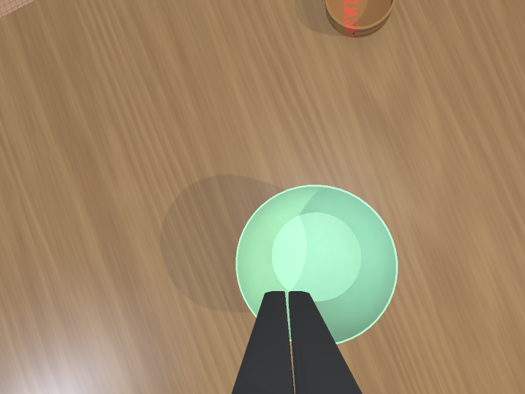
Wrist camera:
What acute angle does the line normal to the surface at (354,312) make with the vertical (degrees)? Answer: 64
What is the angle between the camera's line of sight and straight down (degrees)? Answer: 9
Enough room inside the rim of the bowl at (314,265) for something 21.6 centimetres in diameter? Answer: No
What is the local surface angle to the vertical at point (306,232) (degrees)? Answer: 90
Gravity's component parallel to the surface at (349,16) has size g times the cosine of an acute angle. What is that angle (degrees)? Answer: 90
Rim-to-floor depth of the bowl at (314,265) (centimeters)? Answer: 4.5
